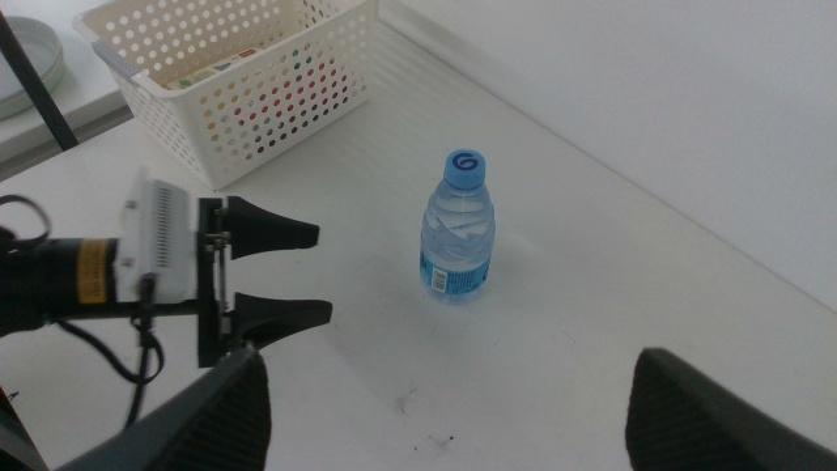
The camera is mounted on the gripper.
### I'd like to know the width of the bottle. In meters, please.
Width-wise, the bottle comes in at 0.061 meters.

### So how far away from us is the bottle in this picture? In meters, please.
Looking through the camera, the bottle is about 0.491 meters away.

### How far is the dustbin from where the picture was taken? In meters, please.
The dustbin lies at roughly 0.596 meters from the camera.

